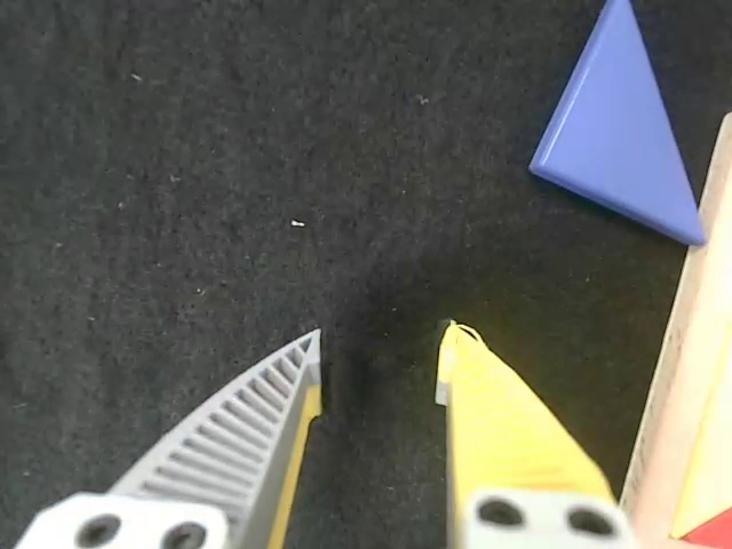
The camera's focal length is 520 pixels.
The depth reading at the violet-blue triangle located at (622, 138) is 13.1cm.
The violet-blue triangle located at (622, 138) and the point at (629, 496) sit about 9.3cm from each other.
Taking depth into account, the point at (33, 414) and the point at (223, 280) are 6.3cm apart.
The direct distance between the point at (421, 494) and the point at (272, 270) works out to 7.3cm.
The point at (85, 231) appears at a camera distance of 13.6cm.
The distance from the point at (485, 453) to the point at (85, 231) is 11.2cm.
